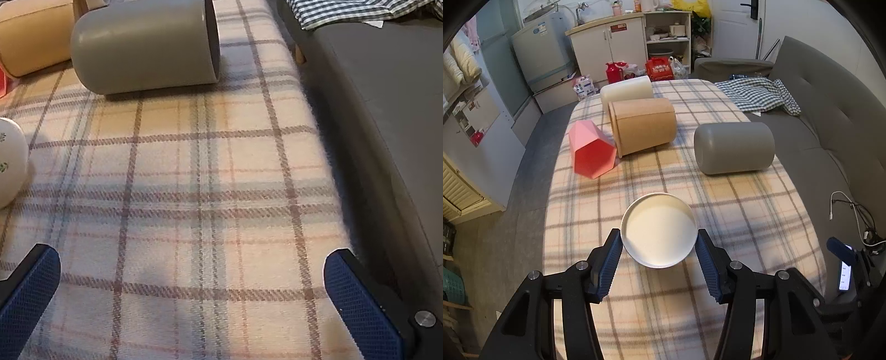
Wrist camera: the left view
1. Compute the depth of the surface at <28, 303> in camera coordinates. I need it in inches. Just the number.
3.1
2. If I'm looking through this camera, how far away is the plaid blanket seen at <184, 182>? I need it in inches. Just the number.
7.3
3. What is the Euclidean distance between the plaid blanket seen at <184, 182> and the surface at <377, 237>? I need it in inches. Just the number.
16.9
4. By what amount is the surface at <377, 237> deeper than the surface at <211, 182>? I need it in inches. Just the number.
12.0
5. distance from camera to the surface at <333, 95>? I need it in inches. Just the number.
23.7
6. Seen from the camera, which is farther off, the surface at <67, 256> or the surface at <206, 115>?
surface at <206, 115>
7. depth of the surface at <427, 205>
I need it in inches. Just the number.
14.7
